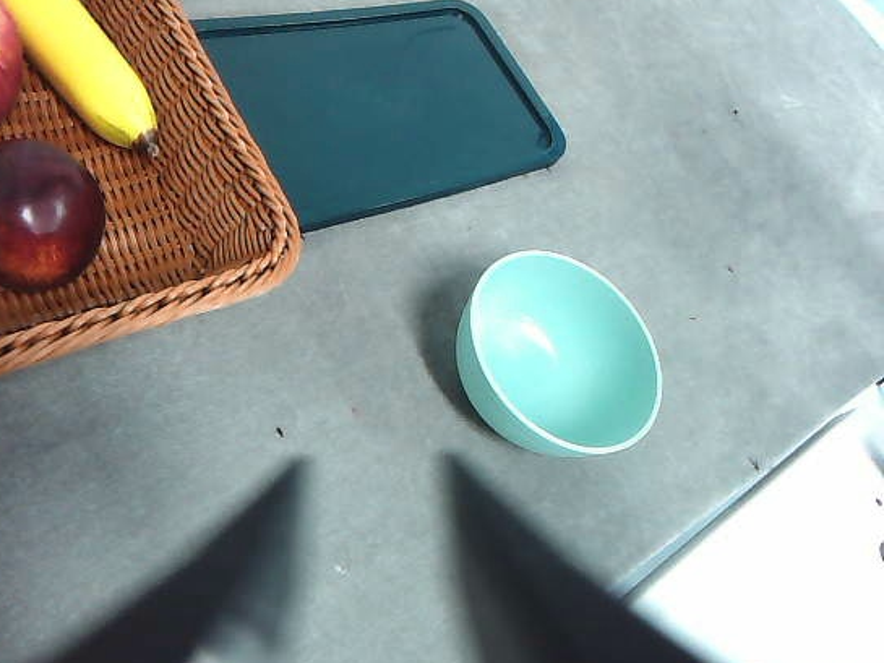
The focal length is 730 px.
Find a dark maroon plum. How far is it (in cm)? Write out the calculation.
Location: (30, 214)
Edge pixels: (30, 140), (30, 292)
Size in pixels = 292 - 140 = 152 px
Real size ≈ 6.6 cm
Distance from the camera = focal length · real size / size in pixels = 730 · 6.6 / 152 = 31.7 cm
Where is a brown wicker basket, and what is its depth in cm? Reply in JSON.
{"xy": [211, 151], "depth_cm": 38.5}
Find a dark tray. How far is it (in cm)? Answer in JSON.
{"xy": [365, 102], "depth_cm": 50.9}
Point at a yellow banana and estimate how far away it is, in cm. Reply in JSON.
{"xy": [57, 25], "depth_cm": 38.0}
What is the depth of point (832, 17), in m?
0.884
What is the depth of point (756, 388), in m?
0.526
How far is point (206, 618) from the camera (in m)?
0.076
